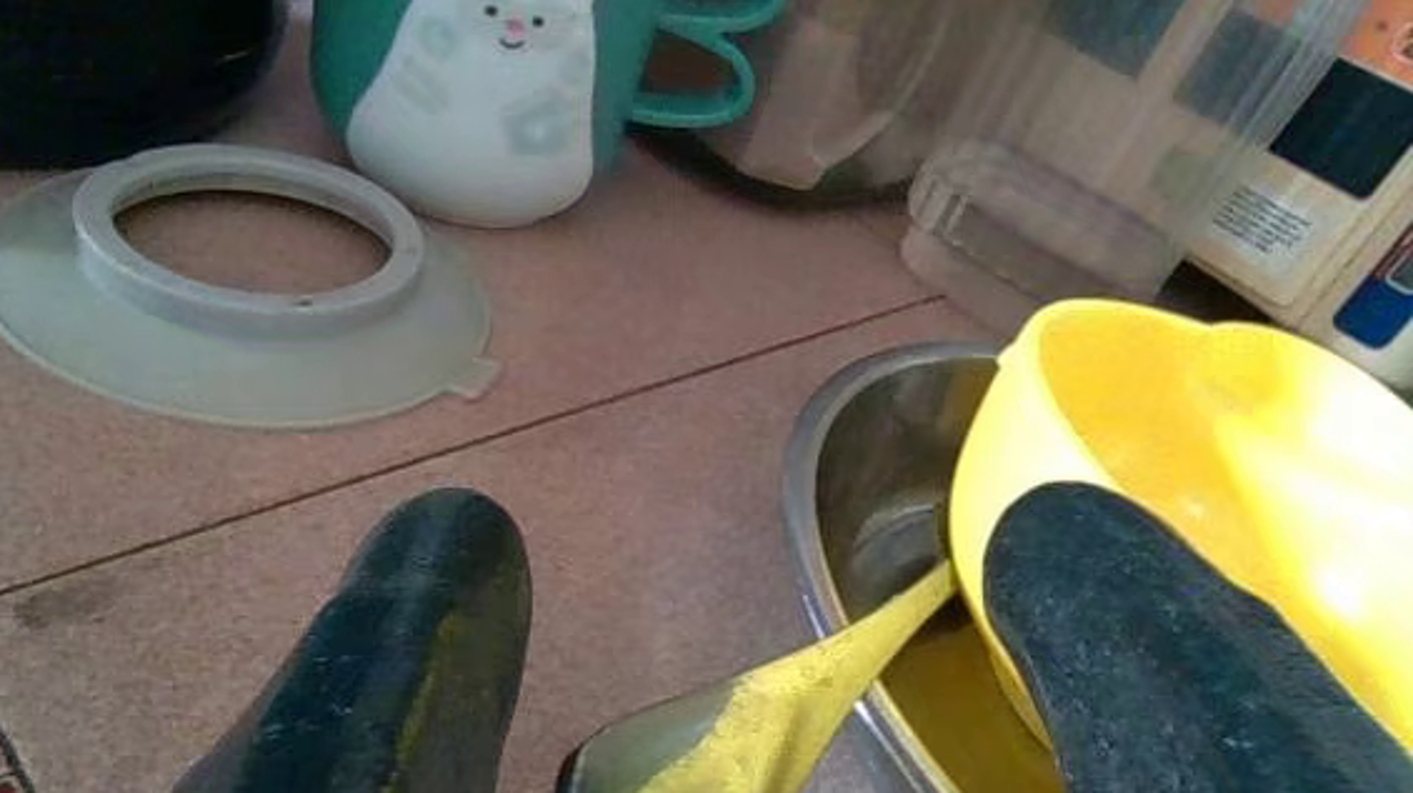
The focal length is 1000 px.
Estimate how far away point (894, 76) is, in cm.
30.3
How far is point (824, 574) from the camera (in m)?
0.15
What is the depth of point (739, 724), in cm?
11.3
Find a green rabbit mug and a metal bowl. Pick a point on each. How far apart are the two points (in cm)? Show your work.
Green rabbit mug: at (488, 11), depth ≈ 21.1 cm
Metal bowl: at (874, 449), depth ≈ 20.4 cm
Offset in the image plane ≈ 12.3 cm
Depth offset = 21.1 - 20.4 = 0.7 cm
Straight-line distance = √(offset in the image plane² + depth offset²) = √(12.3² + 0.7²) = 12.3 cm
